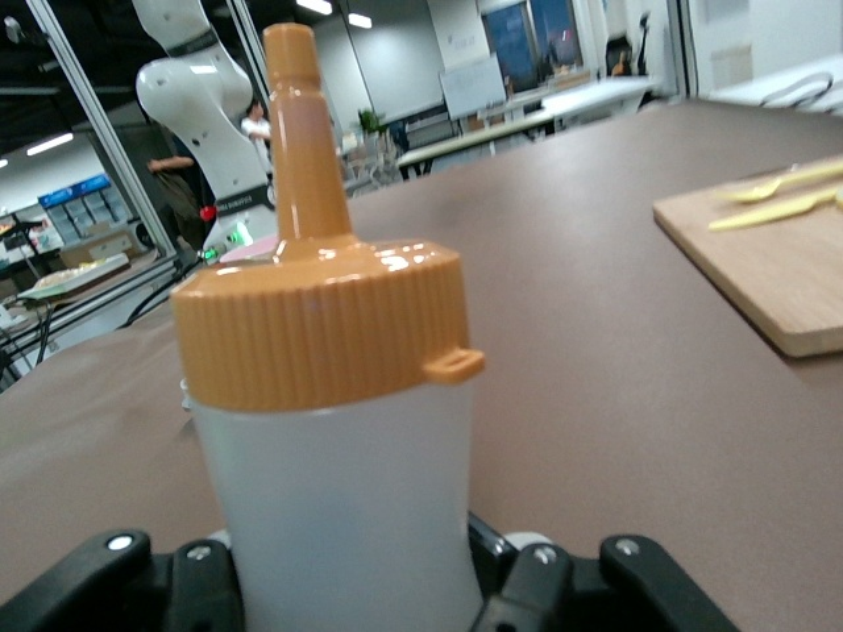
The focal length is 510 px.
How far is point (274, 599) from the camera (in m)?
0.091
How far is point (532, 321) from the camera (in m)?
0.418
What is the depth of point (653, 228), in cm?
53.2
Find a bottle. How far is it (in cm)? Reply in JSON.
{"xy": [329, 361], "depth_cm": 7.9}
